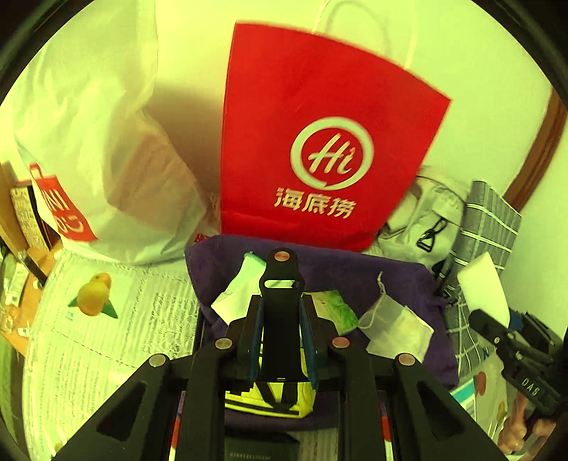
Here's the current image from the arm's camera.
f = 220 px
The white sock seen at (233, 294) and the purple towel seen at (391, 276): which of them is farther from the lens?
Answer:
the purple towel
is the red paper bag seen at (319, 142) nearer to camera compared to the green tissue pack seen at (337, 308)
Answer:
yes
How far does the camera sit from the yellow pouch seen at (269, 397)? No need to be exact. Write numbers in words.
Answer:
seventeen centimetres
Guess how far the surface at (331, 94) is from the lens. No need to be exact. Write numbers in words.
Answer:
fifteen centimetres
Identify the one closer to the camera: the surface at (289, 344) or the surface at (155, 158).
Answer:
the surface at (289, 344)
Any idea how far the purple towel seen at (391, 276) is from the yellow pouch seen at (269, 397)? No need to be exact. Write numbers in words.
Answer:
twenty-five centimetres
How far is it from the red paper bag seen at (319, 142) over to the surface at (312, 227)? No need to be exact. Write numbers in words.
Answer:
twelve centimetres
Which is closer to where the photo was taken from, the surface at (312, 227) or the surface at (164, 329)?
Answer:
the surface at (164, 329)
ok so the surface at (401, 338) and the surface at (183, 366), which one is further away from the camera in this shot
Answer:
the surface at (401, 338)
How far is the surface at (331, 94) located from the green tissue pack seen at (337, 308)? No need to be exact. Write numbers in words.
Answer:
twenty-two centimetres
